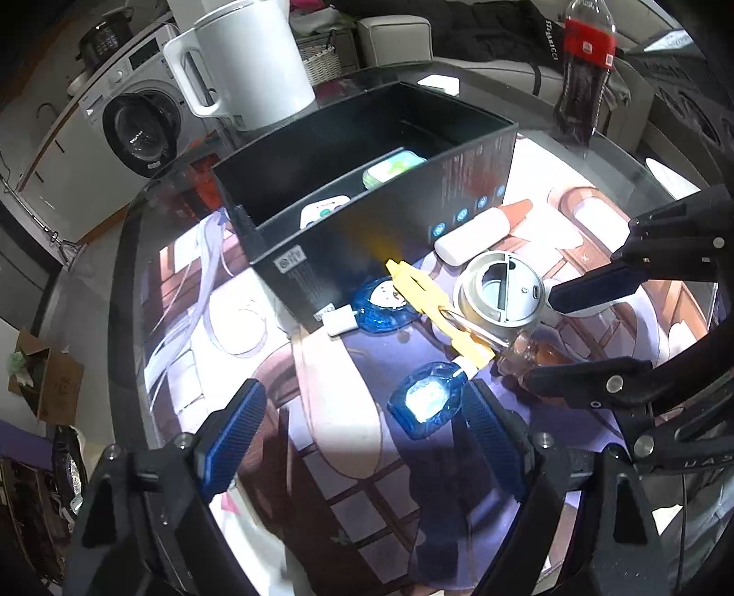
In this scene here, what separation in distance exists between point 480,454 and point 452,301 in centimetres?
8.9

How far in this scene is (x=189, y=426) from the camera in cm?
15.2

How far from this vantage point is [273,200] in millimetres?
212

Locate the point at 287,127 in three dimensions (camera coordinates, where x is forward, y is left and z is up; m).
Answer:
(0.171, 0.057, 0.130)

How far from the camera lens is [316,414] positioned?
14.6 cm

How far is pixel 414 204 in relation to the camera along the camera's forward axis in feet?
0.447

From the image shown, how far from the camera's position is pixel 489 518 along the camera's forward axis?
0.337 feet

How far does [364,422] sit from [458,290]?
93mm

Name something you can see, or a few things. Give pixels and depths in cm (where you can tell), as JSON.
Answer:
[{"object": "white kettle", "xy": [248, 59]}, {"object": "green case", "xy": [392, 168]}, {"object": "cola bottle", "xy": [582, 68]}, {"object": "yellow clip", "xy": [435, 307], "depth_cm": 14.1}, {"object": "white remote", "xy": [320, 211]}, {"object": "round grey lid", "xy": [503, 292], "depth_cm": 14.5}]

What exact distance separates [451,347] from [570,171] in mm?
232

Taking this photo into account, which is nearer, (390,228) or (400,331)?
(390,228)

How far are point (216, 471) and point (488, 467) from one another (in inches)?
4.90

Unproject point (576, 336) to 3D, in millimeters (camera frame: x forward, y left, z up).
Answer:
(138, -131, -19)

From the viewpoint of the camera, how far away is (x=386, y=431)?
0.446 ft

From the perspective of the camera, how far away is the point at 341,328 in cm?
15.7

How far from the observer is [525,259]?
0.553 ft

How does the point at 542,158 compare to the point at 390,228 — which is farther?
the point at 542,158

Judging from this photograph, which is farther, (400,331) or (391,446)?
(400,331)
